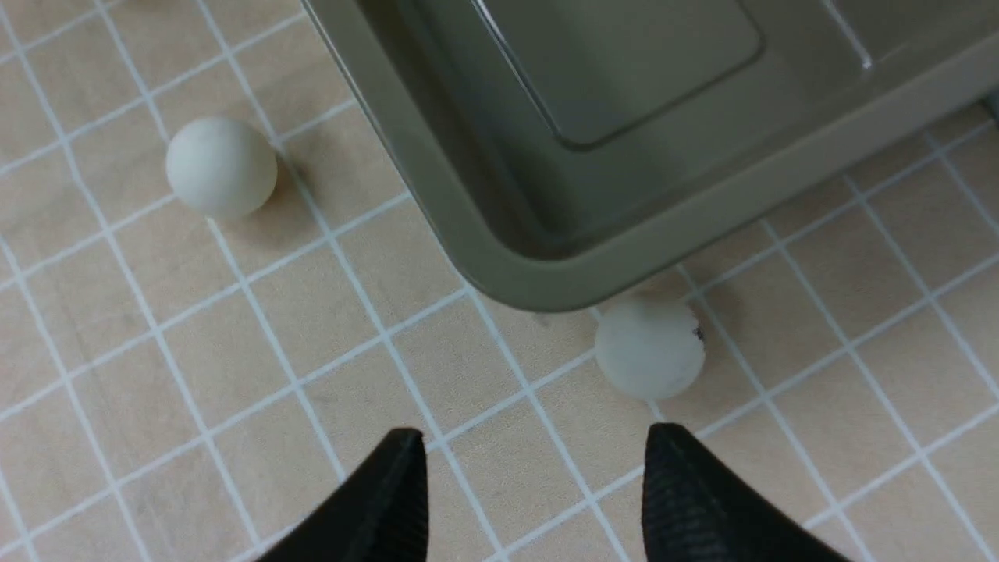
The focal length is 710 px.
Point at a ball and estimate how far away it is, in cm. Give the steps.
Pixel: (220, 154)
Opposite edges: (210, 215), (232, 119)
Apparent span = √((232 − 210)² + (215 − 119)²) = 98 px
Physical span ≈ 3.7 cm
Depth = focal length × physical span / apparent span = 710 × 3.7 / 98 = 26.8 cm
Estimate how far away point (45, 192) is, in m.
0.299
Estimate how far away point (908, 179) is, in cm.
29.4
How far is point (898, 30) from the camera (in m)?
0.284
